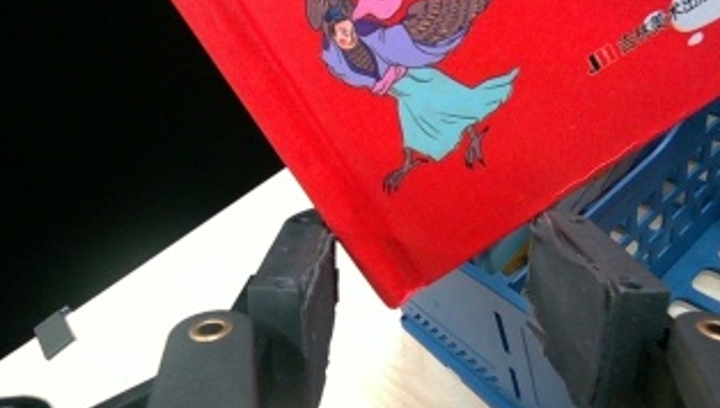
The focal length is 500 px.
distance point 143,324 and point 595,154
In centimeters, please. Just the number.
=> 33.2
depth from camera for point 679,97
In centimeters, please. Just the number.
=> 9.1
By how much does the camera's distance to point 711,106 exceed its distance to point 595,154 (centimeters)? Just the number.
=> 10.3
